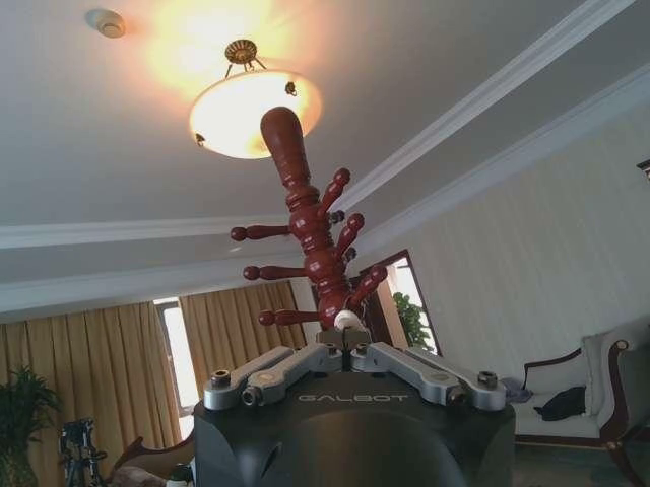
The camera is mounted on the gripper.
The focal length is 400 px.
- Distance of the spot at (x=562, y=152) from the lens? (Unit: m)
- It's about 3.236 m away.
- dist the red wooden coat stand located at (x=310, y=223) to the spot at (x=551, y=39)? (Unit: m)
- 2.305 m
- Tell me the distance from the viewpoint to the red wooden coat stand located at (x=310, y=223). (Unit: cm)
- Around 78.8 cm.
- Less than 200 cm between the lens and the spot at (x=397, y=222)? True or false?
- False.
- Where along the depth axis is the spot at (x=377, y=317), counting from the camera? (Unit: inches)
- About 206.3 in.
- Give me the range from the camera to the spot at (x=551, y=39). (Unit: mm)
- It's about 2262 mm away.
